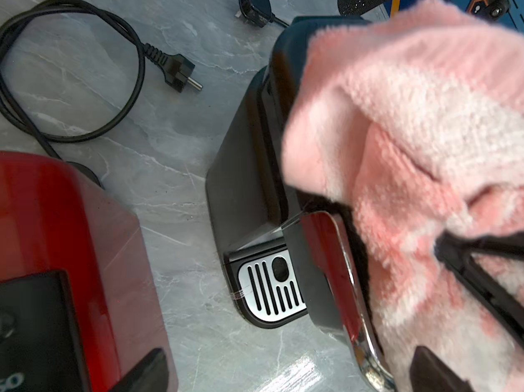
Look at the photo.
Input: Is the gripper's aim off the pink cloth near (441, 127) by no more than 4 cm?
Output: no
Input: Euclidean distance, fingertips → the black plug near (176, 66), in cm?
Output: The fingertips are 34.3 cm from the black plug near (176, 66).
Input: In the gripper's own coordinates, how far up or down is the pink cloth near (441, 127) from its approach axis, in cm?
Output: For the arm to point straight at the pink cloth near (441, 127), its up/down shift in gripper coordinates is 6.8 cm up.
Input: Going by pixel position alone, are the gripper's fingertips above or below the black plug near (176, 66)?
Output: The gripper's fingertips appear below the black plug near (176, 66) in the picture.
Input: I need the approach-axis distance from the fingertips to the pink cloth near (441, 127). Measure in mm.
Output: Looks like 27 mm.
